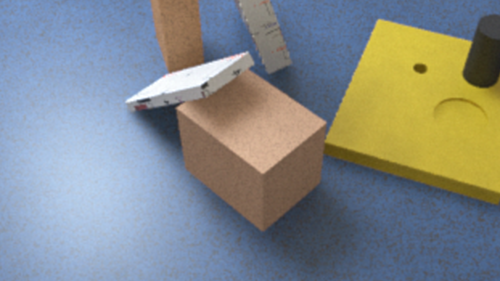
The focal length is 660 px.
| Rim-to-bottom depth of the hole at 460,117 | 3 millimetres |
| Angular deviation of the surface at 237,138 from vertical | 90° |
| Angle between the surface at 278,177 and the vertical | 0° |
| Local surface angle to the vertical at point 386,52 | 90° |
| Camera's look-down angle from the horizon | 49° |
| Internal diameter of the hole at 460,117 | 47 millimetres |
